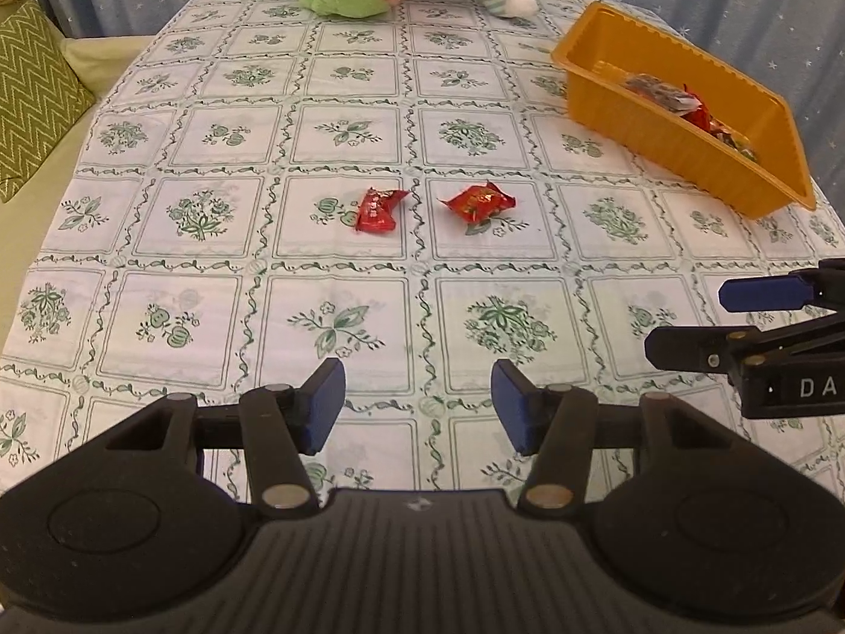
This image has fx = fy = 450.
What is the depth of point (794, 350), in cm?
10.7
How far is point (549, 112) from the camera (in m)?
0.386
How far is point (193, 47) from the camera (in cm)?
41.8
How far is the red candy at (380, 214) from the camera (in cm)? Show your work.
True size ≈ 2.7 cm
Opposite edges: (377, 232), (385, 191)
Apparent size = √((385 − 377)² + (232 − 191)²) = 42 px
Depth = focal length × true size / apparent size = 450 × 2.7 / 42 = 28.9 cm
